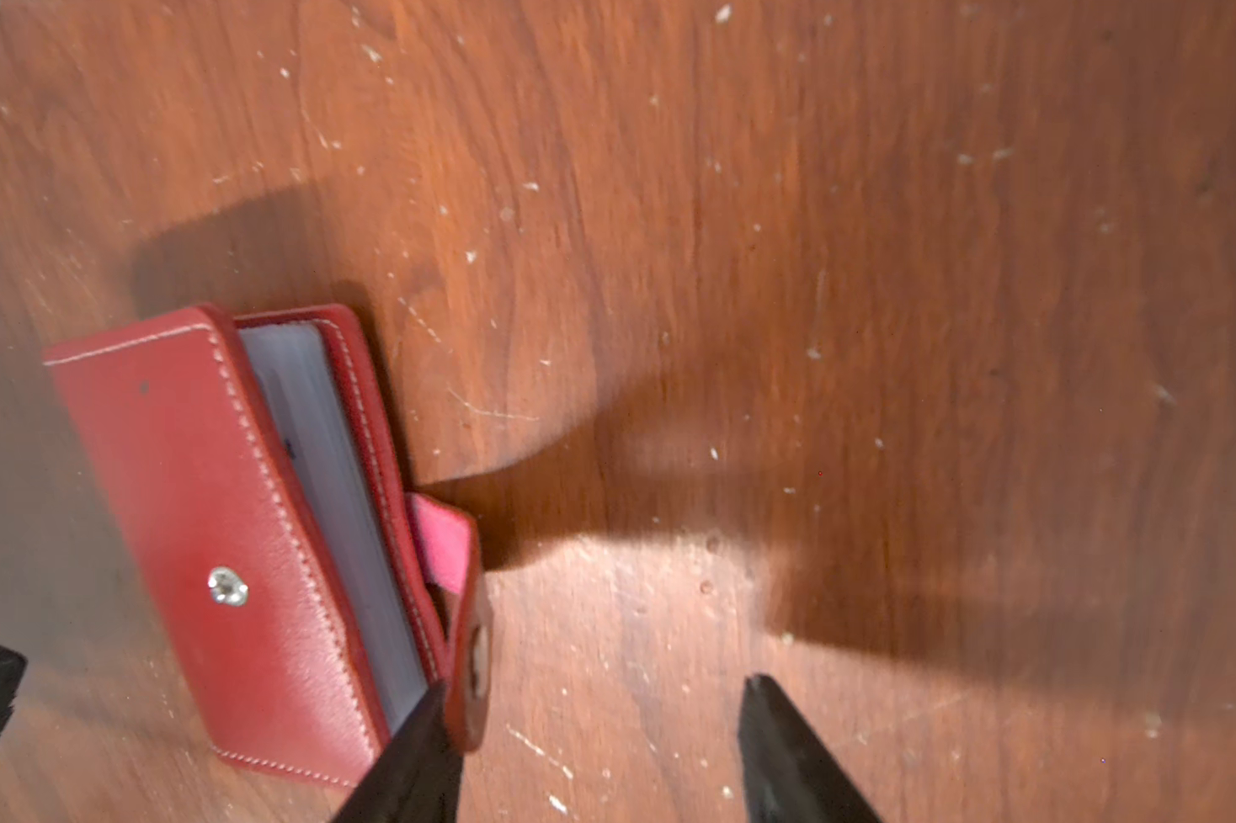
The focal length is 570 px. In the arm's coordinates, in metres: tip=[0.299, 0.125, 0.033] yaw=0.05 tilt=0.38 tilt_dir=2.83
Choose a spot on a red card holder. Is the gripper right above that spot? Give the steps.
Red card holder: at (202, 523)
Going straight down, the gripper lands at: (640, 608)
Gap right in the image: about -0.088 m
Gap up in the image: about 0.014 m
Image right, in the arm's axes = (cos(yaw), sin(yaw)) = (cos(0.05), sin(0.05)) = (0.999, 0.050)
Image up, in the arm's axes = (-sin(yaw), cos(yaw)) = (-0.050, 0.999)
Move = gap right * image right + gap up * image up = -0.088 * (0.999, 0.050) + 0.014 * (-0.050, 0.999) = (-0.089, 0.010) m
Target = tip + move = (0.299, 0.125) + (-0.089, 0.010) = (0.210, 0.135) m
Length of the move = sqrt((-0.089)^2 + 0.010^2) = 0.090 m
Lined up (within 0.02 m)? 0.090 >= 0.02, so no
